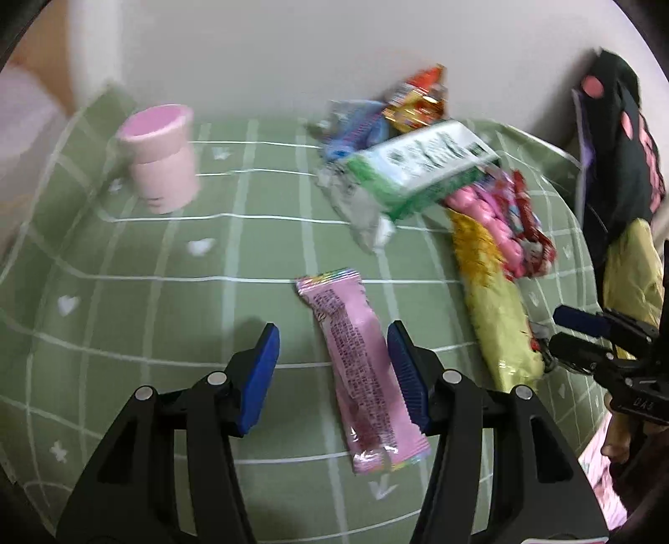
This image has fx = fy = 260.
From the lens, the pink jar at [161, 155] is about 12 cm away.
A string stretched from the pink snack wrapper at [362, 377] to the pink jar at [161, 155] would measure 17 cm.
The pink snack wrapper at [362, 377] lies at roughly 11 cm from the camera.
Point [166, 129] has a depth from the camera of 11 cm.
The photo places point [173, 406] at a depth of 6 cm.
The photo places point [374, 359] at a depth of 12 cm.
